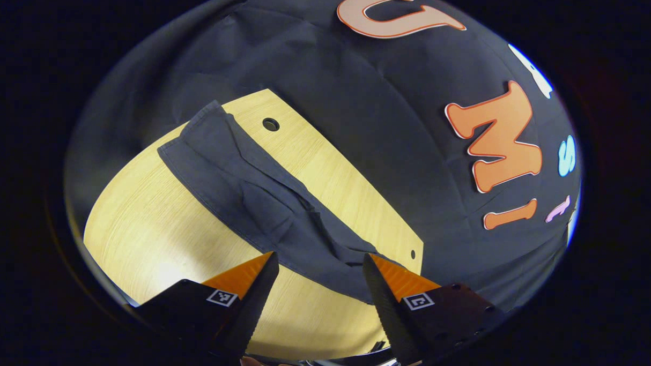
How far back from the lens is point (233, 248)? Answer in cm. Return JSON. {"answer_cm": 27}
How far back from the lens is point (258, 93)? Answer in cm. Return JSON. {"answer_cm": 51}
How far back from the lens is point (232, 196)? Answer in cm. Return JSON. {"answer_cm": 31}
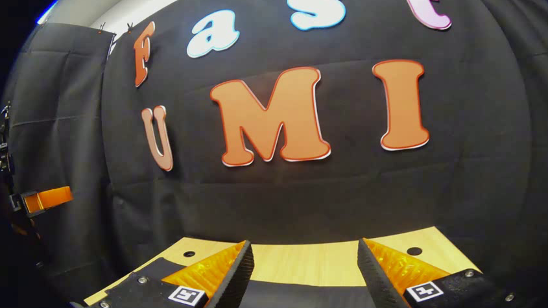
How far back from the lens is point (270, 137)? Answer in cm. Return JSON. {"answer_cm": 64}
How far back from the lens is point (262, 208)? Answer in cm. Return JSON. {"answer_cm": 72}
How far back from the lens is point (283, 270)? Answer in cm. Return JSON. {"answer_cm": 57}
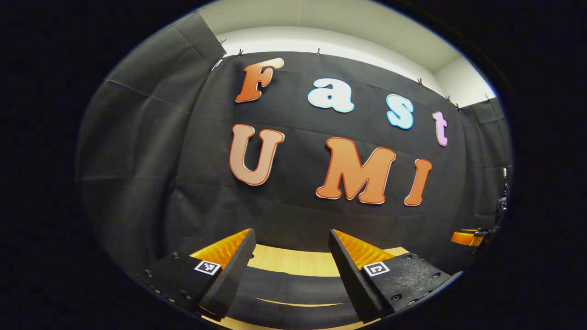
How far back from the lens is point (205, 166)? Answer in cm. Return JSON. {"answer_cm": 73}
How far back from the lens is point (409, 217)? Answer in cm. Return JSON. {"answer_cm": 62}
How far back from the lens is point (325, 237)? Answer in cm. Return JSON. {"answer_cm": 71}
